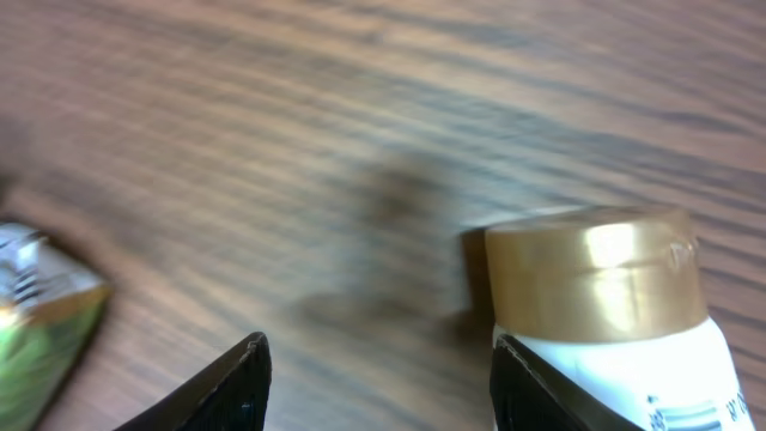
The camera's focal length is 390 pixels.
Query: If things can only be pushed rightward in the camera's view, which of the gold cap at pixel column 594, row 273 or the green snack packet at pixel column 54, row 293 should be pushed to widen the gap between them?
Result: the gold cap
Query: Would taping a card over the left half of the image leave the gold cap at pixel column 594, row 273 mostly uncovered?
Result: yes
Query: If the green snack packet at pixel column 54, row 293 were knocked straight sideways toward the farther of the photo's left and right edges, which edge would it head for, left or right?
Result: right
